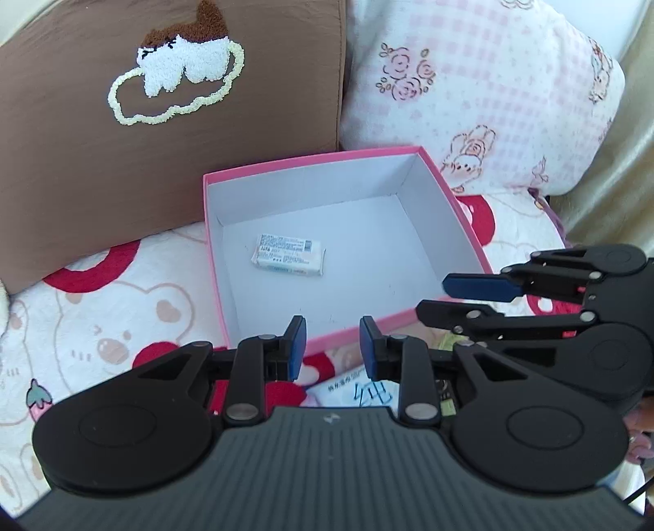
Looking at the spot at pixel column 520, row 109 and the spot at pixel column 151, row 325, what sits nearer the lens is the spot at pixel column 151, row 325.
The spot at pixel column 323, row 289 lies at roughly 38.8cm from the camera.
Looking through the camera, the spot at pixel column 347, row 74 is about 35.7cm away.
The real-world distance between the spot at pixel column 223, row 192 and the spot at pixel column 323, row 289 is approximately 17.5cm.
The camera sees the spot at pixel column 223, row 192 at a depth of 34.8cm.
